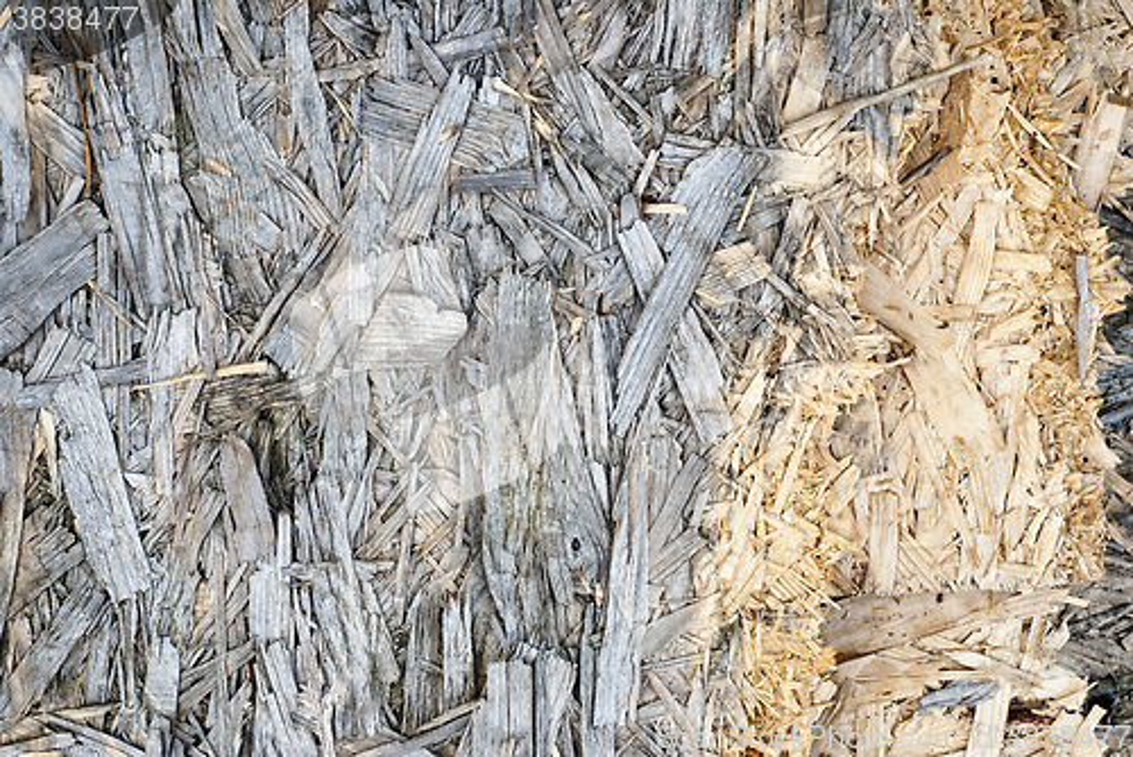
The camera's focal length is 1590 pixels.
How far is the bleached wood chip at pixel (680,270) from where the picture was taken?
around 33.1 cm

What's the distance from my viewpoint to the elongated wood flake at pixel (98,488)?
around 32.5 cm

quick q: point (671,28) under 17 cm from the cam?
no

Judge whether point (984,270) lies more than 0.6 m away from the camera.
no

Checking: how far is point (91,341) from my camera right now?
around 32.6 cm

